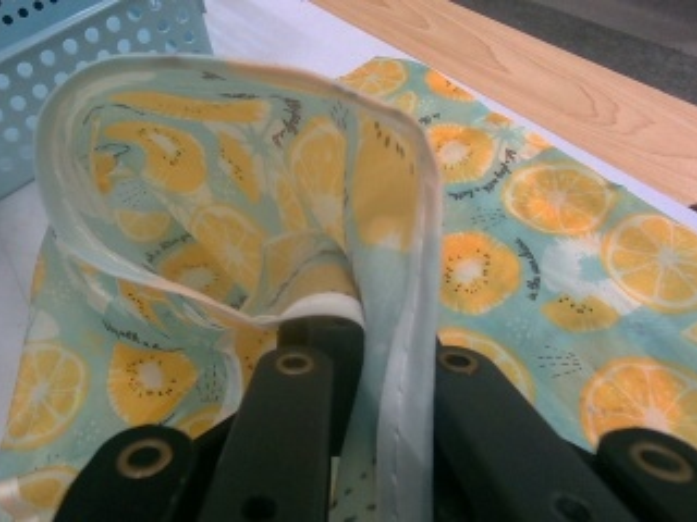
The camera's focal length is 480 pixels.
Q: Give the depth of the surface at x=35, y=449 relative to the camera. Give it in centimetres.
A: 20 centimetres
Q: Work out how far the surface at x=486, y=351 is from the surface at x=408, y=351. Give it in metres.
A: 0.15 metres
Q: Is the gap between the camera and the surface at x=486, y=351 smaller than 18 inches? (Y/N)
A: Y
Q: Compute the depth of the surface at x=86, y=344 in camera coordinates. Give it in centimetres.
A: 22 centimetres
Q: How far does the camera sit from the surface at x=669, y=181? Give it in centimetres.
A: 29 centimetres
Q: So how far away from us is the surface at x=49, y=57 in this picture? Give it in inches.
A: 10 inches
